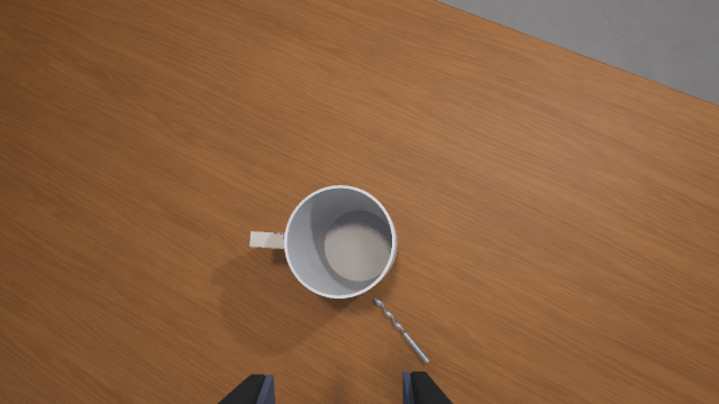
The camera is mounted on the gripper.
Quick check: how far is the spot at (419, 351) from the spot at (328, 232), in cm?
12 cm

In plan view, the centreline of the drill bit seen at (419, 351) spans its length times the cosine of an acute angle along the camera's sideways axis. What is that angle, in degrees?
50 degrees

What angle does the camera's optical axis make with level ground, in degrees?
79 degrees

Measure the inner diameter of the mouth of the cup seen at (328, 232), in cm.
7 cm

